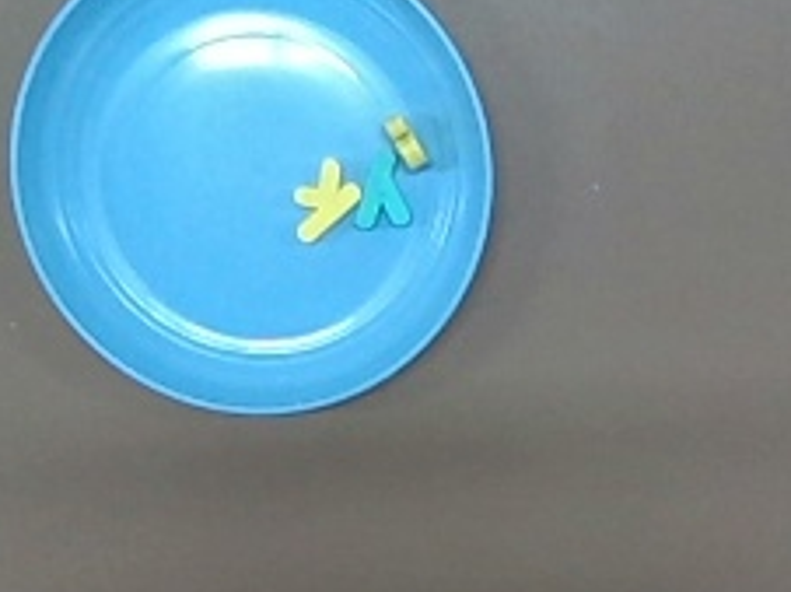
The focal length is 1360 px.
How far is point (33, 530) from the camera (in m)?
0.62
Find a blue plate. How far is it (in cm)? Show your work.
Location: (155, 222)
Edge pixels: (12, 171), (491, 171)
Size in the image = 491 - 12 = 479 px
Real size ≈ 19.9 cm
Depth = focal length · real size / size in the image = 1360 · 19.9 / 479 = 56.5 cm
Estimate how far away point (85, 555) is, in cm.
62.5
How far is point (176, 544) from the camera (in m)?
0.63
